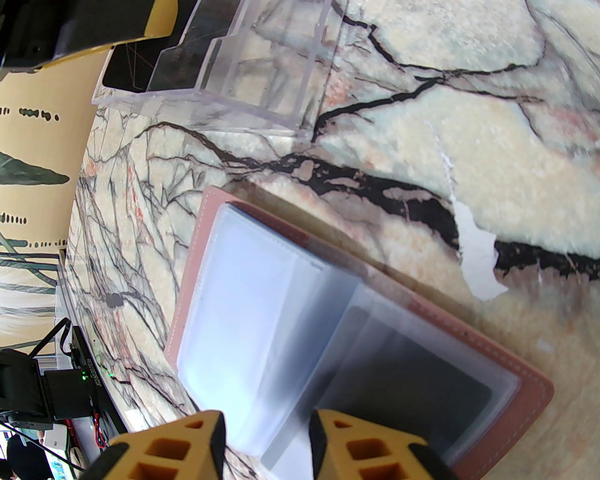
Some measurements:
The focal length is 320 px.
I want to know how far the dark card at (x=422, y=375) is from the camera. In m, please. Around 0.074 m.
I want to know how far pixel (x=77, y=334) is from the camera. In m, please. Around 0.343 m.
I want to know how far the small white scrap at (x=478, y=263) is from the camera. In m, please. Around 0.075 m.
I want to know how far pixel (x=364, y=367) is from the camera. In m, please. Around 0.086 m.
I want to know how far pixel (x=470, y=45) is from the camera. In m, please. Around 0.073 m.
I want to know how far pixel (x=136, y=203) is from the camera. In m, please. Around 0.230 m.
